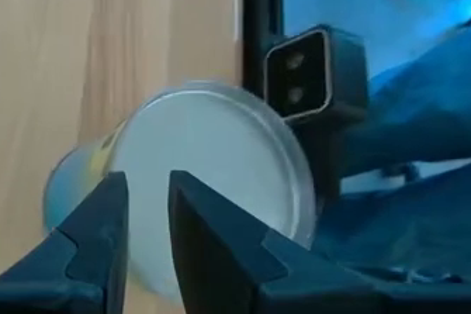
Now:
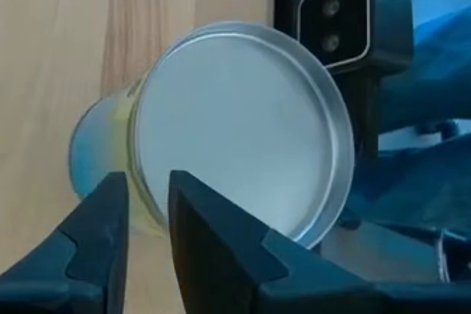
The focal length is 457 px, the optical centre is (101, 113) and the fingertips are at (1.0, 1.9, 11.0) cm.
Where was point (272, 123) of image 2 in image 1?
[241, 172]
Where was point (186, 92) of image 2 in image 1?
[160, 142]
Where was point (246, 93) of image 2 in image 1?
[217, 143]
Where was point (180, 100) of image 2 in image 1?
[155, 150]
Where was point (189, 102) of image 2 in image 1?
[163, 151]
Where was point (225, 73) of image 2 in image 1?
[197, 125]
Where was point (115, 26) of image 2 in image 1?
[93, 75]
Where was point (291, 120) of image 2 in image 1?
[259, 169]
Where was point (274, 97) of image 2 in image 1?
[243, 148]
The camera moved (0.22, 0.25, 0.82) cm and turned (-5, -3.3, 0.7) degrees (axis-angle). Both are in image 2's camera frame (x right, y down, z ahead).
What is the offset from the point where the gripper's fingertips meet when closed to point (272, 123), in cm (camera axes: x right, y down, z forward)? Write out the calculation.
In image 1: (241, 172)
Lens distortion: small
Corrected for the turn = (241, 172) rotated by (5, 3.3, -0.7) degrees = (270, 131)
Parallax in y = 131 - 123 = 8 px, too small to triangulate
Depth by eye: about 13.3 cm
Right of the camera = (x - centre x) * depth / focal length = (272 - 101) * 13.3 / 457 = 5.0 cm
Down from the camera = (y - centre y) * depth / focal length = (123 - 113) * 13.3 / 457 = 0.3 cm
From the fingertips = (right, down, depth) - fingertips = (5.0, 0.3, 13.3) - (1.0, 1.9, 11.0) = (4.0, -1.6, 2.3) cm
If I closed now, would that point be between the fingertips? no
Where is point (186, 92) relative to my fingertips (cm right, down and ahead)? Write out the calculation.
In image 1: (160, 142)
Lens distortion: small
Corrected for the turn = (160, 142) rotated by (5, 3.3, -0.7) degrees = (187, 101)
Parallax in y = 101 - 92 = 9 px, too small to triangulate
Depth by eye: about 12.7 cm
Right of the camera = (x - centre x) * depth / focal length = (186 - 101) * 12.7 / 457 = 2.4 cm
Down from the camera = (y - centre y) * depth / focal length = (92 - 113) * 12.7 / 457 = -0.6 cm
From the fingertips = (right, down, depth) - fingertips = (2.4, -0.6, 12.7) - (1.0, 1.9, 11.0) = (1.4, -2.5, 1.7) cm
If I closed now, would that point be between the fingertips? no
